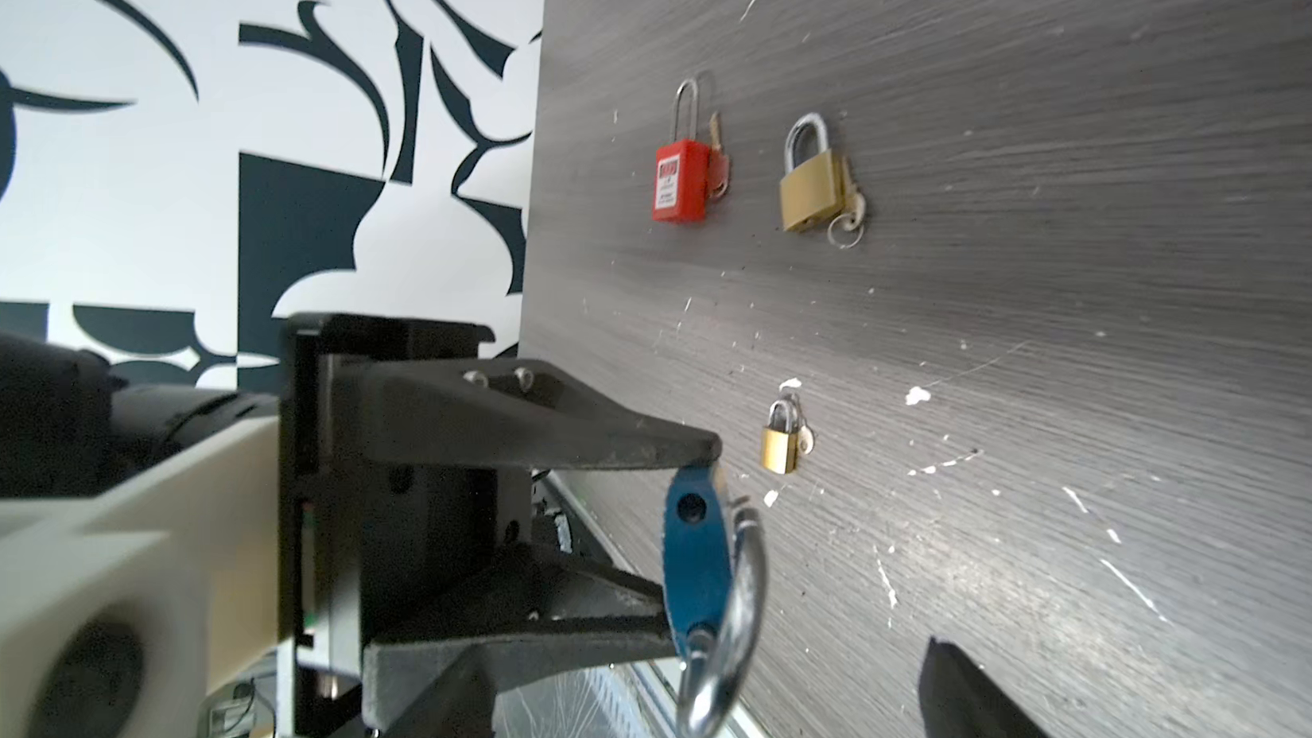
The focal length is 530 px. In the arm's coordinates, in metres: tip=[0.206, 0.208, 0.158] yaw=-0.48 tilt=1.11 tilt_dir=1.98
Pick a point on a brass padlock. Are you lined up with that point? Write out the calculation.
Brass padlock: at (817, 179)
Going straight down, the gripper lands at: (705, 670)
Offset right in the image ≈ -0.094 m (measured parallel to the ground, though from here the point appears right of the landing spot)
Offset up in the image ≈ 0.154 m
Image right, in the arm's axes = (cos(yaw), sin(yaw)) = (cos(-0.48), sin(-0.48)) = (0.887, -0.462)
Image up, in the arm's axes = (-sin(yaw), cos(yaw)) = (0.462, 0.887)
Move = offset right * image right + offset up * image up = -0.094 * (0.887, -0.462) + 0.154 * (0.462, 0.887) = (-0.012, 0.180) m
New position = tip + move = (0.206, 0.208) + (-0.012, 0.180) = (0.194, 0.388) m
Length of the move = sqrt((-0.012)^2 + 0.180^2) = 0.180 m
Lined up (within 0.02 m)? 0.180 >= 0.02, so no
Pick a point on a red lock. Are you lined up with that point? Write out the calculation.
Red lock: at (684, 156)
Going straight down, the gripper lands at: (705, 670)
Offset right in the image ≈ -0.196 m
Offset up in the image ≈ 0.206 m
Image right, in the arm's axes = (cos(yaw), sin(yaw)) = (cos(-0.48), sin(-0.48)) = (0.887, -0.462)
Image up, in the arm's axes = (-sin(yaw), cos(yaw)) = (0.462, 0.887)
Move = offset right * image right + offset up * image up = -0.196 * (0.887, -0.462) + 0.206 * (0.462, 0.887) = (-0.079, 0.273) m
New position = tip + move = (0.206, 0.208) + (-0.079, 0.273) = (0.127, 0.481) m
Length of the move = sqrt((-0.079)^2 + 0.273^2) = 0.284 m
Lined up (within 0.02 m)? 0.284 >= 0.02, so no
